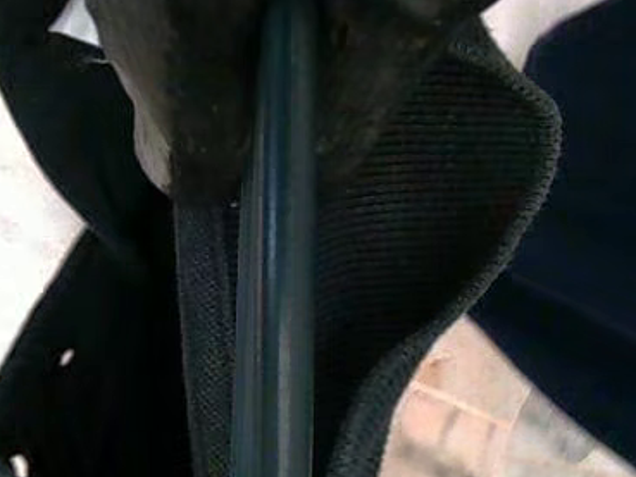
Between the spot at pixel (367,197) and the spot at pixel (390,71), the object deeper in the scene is the spot at pixel (367,197).
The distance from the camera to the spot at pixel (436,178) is 10.9 cm.
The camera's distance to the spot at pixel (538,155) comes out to 11.3 cm.
